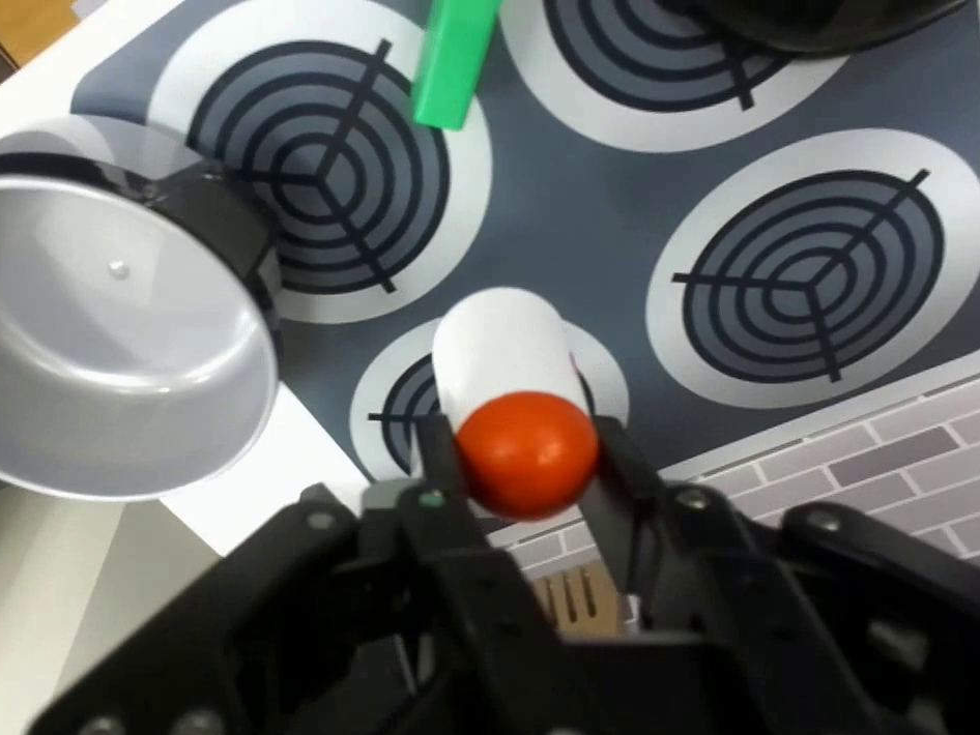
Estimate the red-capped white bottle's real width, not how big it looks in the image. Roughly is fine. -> Around 3 cm.
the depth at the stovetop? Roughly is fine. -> Around 27 cm.
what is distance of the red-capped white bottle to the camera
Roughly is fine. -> Around 17 cm.
